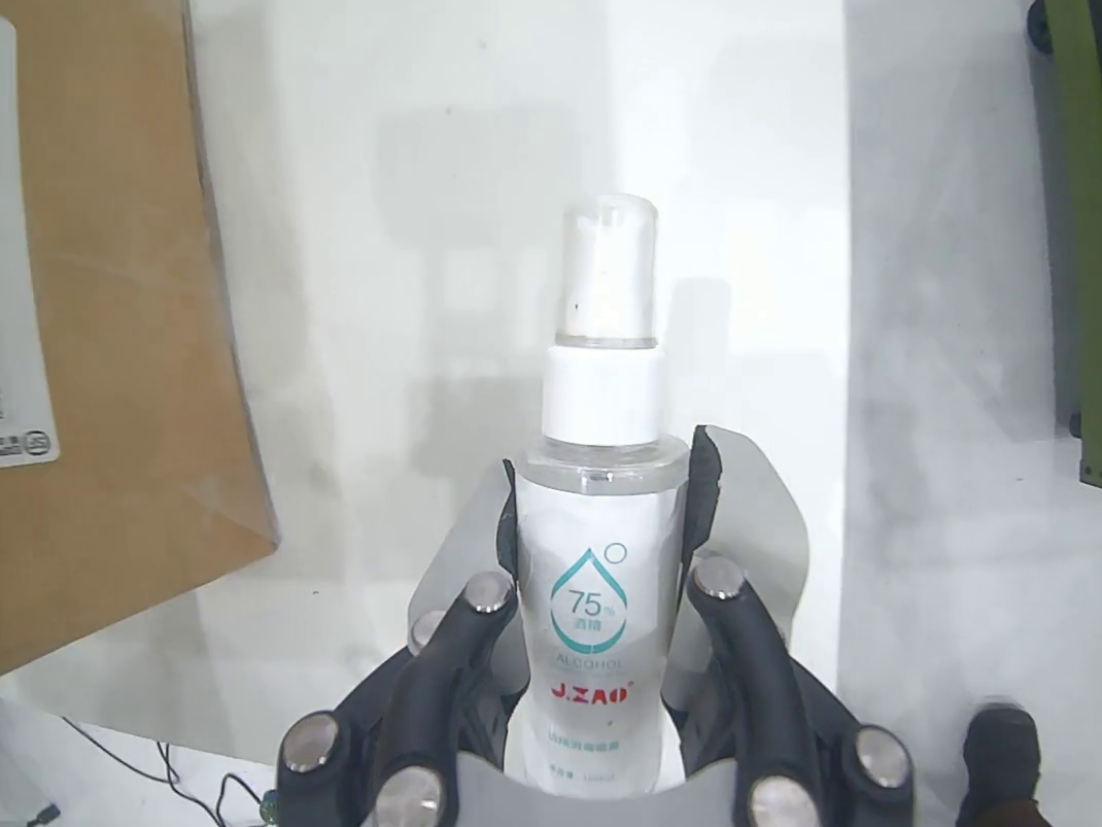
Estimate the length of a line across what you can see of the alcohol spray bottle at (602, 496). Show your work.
Actual size ≈ 3.5 cm
Endpoints: (516, 496), (684, 496)
Size in the image = 684 − 516 = 168 px
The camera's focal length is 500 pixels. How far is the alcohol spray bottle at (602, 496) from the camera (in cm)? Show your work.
Distance from the camera = focal length × actual size ÷ size in the image = 500 × 3.5 ÷ 168 = 10.4 cm
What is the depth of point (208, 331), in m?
0.184
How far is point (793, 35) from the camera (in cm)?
13.3
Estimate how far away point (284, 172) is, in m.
0.176
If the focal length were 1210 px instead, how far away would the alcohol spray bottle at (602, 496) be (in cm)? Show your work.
Distance from the camera = focal length × actual size ÷ size in the image = 1210 × 3.5 ÷ 168 = 25.2 cm
